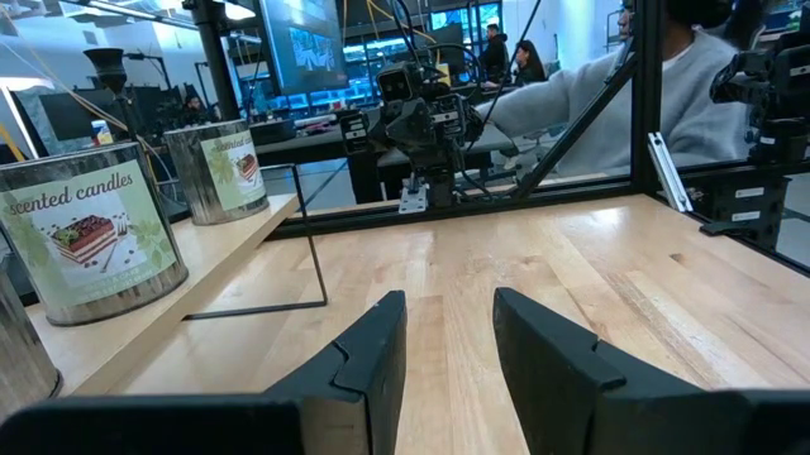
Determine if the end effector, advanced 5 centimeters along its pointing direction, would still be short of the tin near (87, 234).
Yes

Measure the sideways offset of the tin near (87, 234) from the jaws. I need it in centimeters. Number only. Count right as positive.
-17.6

